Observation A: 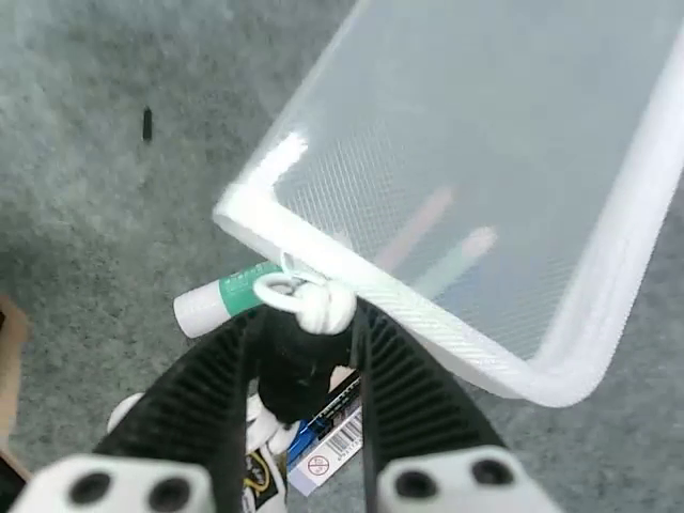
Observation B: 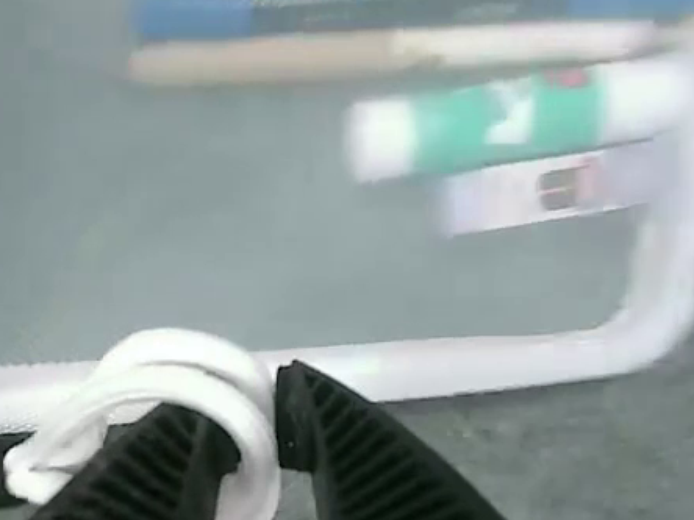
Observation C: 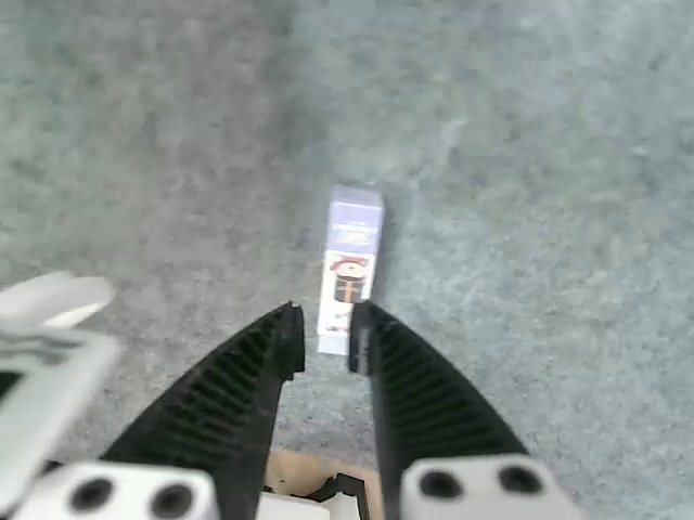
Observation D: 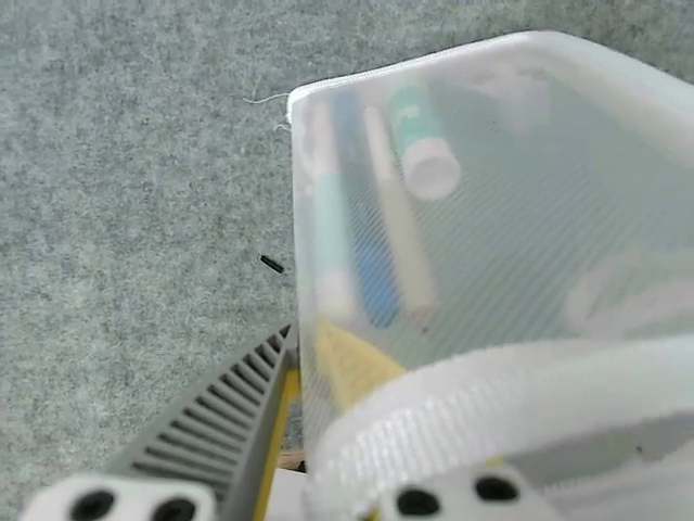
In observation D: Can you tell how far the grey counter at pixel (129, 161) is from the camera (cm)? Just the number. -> 23.7
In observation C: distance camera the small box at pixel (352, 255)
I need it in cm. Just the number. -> 16.0
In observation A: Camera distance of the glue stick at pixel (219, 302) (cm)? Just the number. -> 20.7
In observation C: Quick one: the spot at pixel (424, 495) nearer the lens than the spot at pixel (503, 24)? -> Yes
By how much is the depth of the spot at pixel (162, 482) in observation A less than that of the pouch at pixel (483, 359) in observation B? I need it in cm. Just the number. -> 12.7
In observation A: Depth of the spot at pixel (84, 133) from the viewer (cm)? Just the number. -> 20.0
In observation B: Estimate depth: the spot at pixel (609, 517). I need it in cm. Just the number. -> 21.6
